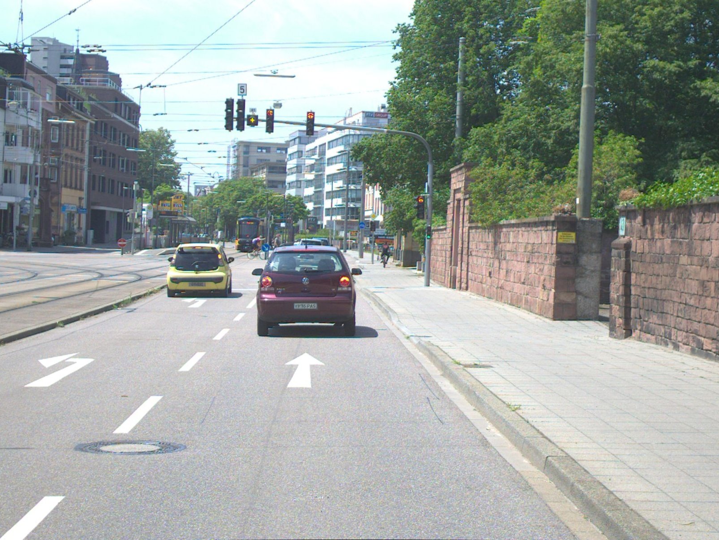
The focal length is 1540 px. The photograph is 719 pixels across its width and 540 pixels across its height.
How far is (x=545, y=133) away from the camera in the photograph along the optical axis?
173ft

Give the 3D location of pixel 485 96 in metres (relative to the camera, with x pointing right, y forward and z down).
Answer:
(5.20, 63.35, -7.10)

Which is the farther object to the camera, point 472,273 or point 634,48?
point 634,48

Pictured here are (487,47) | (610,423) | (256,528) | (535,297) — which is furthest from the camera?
(487,47)

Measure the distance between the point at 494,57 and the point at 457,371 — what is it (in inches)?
1860

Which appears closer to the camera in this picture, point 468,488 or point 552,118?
point 468,488

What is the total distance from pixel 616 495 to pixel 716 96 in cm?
4382

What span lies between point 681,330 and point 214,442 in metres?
11.1

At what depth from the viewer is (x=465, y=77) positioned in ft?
220

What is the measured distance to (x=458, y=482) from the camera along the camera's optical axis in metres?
9.62

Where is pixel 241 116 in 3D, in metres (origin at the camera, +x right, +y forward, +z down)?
(-4.04, 52.70, -5.21)

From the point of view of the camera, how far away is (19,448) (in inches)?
435

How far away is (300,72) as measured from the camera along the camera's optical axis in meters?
63.1

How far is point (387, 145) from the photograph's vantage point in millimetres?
65032

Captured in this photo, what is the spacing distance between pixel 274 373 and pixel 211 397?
2674 mm

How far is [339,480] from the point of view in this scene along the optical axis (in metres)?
9.66

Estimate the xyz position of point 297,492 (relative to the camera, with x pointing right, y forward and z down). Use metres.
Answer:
(-0.37, 9.09, 1.31)

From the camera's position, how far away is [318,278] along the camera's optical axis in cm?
2419

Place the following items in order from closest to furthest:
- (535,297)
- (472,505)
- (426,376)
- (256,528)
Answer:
(256,528), (472,505), (426,376), (535,297)

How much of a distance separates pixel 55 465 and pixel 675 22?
140ft

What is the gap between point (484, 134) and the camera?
58.8 metres

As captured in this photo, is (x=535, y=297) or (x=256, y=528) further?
(x=535, y=297)

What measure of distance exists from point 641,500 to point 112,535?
113 inches
